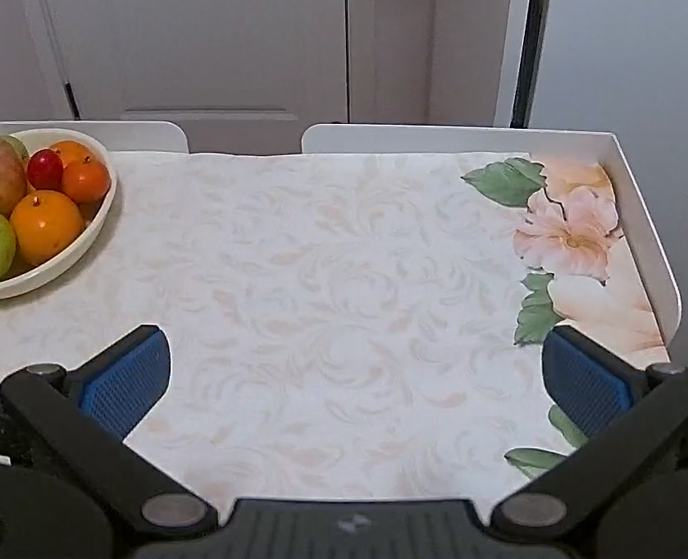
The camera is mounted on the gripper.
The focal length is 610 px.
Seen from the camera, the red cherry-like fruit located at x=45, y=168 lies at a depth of 429 millimeters.
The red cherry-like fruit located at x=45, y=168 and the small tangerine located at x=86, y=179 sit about 36 millimeters from each other.
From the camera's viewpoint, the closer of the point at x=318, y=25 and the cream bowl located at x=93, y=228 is the cream bowl located at x=93, y=228.
